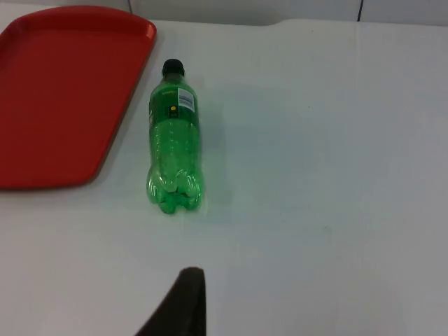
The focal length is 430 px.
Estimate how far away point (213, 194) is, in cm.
49.1
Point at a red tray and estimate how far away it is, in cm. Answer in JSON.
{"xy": [72, 61], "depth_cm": 67.1}
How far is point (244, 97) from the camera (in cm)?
60.1
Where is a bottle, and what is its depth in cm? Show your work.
Pixel: (175, 183)
Edge pixels: (149, 137), (199, 134)
Size in the image = √((199 − 149)² + (137 − 134)²) = 50 px
Physical size ≈ 5.8 cm
Distance = focal length × physical size ÷ size in the image = 430 × 5.8 ÷ 50 = 49.9 cm
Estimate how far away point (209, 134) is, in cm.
55.6
